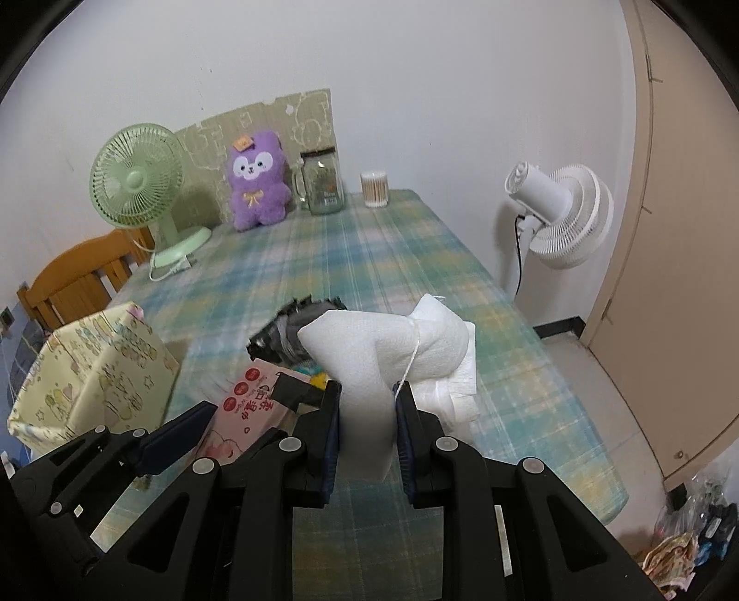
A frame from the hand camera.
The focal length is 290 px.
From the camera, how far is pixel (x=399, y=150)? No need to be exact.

60 cm

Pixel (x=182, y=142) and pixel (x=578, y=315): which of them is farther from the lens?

pixel (x=578, y=315)

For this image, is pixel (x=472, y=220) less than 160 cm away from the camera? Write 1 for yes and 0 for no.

1

